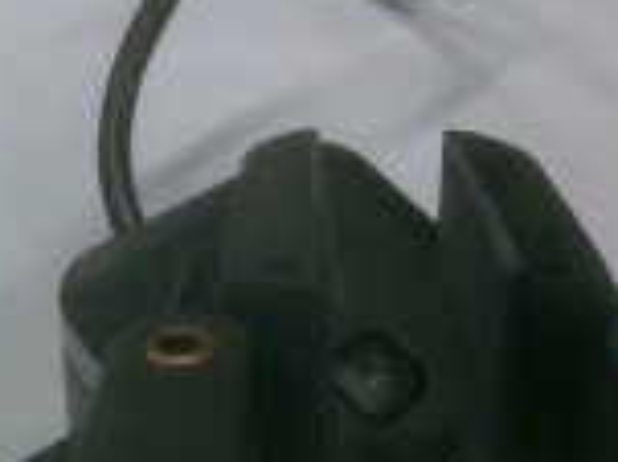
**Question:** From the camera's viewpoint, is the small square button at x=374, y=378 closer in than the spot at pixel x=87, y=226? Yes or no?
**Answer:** yes

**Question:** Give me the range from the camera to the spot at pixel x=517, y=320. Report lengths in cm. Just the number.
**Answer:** 7.8

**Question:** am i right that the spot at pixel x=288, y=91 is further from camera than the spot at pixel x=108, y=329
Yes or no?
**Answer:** yes

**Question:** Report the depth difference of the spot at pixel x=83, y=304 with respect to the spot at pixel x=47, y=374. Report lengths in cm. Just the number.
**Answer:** -6.2

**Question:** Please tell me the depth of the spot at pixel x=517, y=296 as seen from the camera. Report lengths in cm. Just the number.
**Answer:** 7.8

